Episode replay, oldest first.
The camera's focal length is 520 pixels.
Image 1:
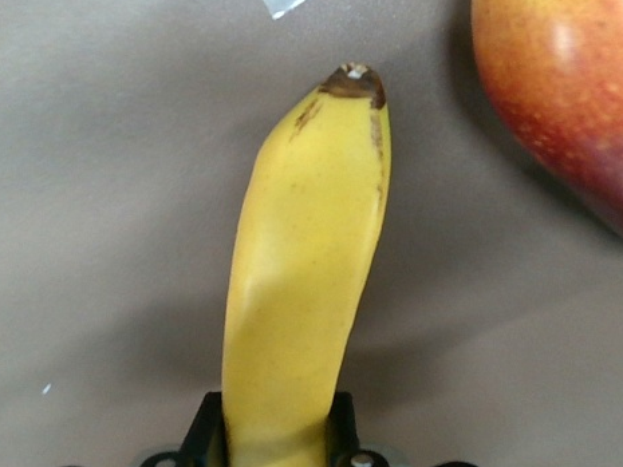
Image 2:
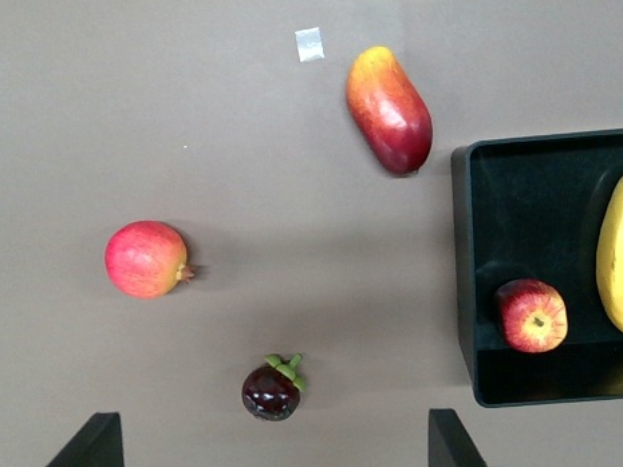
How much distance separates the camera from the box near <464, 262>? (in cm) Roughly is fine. Roughly 48cm.
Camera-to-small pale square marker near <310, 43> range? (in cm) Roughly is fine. About 51cm from the camera.
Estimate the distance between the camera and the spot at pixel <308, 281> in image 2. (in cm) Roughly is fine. Estimated at 55cm.
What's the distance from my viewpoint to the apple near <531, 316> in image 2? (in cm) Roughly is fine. 49cm, roughly.
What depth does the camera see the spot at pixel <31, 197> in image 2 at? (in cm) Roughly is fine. Estimated at 55cm.
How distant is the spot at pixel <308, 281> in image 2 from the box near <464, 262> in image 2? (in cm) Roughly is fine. ~16cm
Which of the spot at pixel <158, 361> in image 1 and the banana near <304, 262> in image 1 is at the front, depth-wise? The banana near <304, 262> in image 1, by the look of it.
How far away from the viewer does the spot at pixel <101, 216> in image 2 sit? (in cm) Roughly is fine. The depth is 55cm.
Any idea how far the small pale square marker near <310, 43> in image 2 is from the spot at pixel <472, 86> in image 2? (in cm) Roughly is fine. Close to 16cm.
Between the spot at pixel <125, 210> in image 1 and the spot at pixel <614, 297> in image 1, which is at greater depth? The spot at pixel <614, 297> in image 1 is further away.
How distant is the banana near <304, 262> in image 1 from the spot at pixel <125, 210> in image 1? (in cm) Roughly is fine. Straight line: 7cm.
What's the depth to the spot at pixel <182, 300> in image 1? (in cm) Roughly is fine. Roughly 17cm from the viewpoint.
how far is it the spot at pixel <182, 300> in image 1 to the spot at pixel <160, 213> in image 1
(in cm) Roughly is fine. It's about 3cm.
